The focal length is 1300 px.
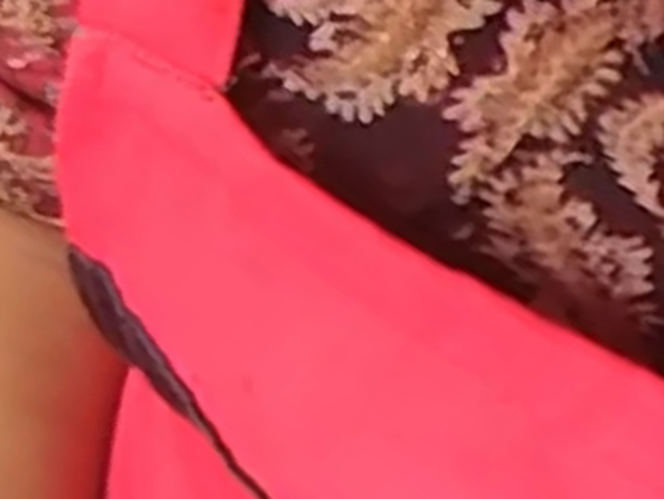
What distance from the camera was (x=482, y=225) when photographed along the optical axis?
17.8cm

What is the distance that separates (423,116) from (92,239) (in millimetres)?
67

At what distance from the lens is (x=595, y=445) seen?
144 mm

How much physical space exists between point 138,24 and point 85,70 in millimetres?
14

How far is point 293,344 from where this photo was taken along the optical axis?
169 millimetres

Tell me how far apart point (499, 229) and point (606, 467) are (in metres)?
0.044

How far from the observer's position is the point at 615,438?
0.143 m

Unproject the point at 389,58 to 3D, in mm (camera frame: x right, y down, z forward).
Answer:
(8, -27, 183)

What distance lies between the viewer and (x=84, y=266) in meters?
0.224

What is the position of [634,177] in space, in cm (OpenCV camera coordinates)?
(3.9, -0.9, 17.6)

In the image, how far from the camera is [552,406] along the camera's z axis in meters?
0.146

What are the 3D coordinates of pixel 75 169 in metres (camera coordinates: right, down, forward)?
(-0.042, -0.013, 0.212)

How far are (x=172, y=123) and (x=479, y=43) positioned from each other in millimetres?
45

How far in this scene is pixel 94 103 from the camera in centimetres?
20.1

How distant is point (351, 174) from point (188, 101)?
0.025 m

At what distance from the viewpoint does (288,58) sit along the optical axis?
0.186 metres

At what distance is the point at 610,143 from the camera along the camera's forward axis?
173mm
